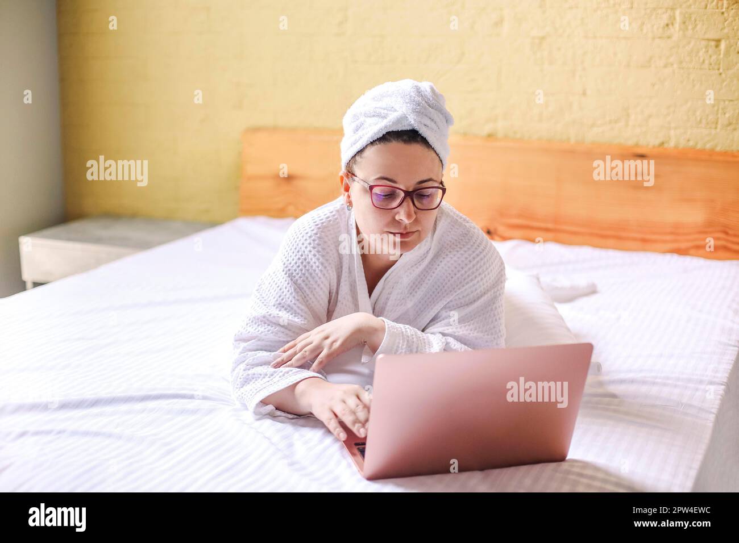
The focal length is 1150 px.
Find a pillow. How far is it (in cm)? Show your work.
Location: (534, 314)
Edge pixels: (505, 266), (588, 374)
Size in pixels = √((588 − 505)² + (374 − 266)²) = 136 px
Physical size ≈ 26.7 cm
Depth = focal length × physical size / size in pixels = 1150 × 26.7 / 136 = 225.8 cm
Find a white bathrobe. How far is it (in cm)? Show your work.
Location: (337, 288)
Edge pixels: (236, 334), (504, 266)
Size in pixels = √((504 − 236)² + (334 − 266)²) = 276 px
Physical size ≈ 49.6 cm
Depth = focal length × physical size / size in pixels = 1150 × 49.6 / 276 = 206.7 cm
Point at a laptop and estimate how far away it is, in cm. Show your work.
Location: (470, 409)
Edge pixels: (347, 436), (584, 385)
Size in pixels = √((584 − 347)² + (436 − 385)²) = 242 px
Physical size ≈ 35.2 cm
Depth = focal length × physical size / size in pixels = 1150 × 35.2 / 242 = 167.3 cm
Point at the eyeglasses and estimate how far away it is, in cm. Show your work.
Location: (401, 195)
Edge pixels: (348, 176), (442, 199)
Size in pixels = √((442 − 348)² + (199 − 176)²) = 97 px
Physical size ≈ 16.1 cm
Depth = focal length × physical size / size in pixels = 1150 × 16.1 / 97 = 190.9 cm
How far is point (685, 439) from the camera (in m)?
1.856
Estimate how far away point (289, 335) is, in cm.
198.8
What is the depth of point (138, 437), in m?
1.797
